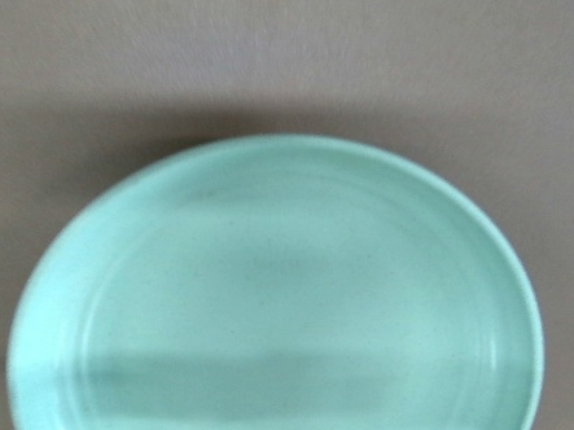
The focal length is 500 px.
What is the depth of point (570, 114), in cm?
17.8
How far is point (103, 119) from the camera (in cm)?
17.4
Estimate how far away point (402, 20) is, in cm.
16.5
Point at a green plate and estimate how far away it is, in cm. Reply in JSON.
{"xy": [303, 292], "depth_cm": 19.6}
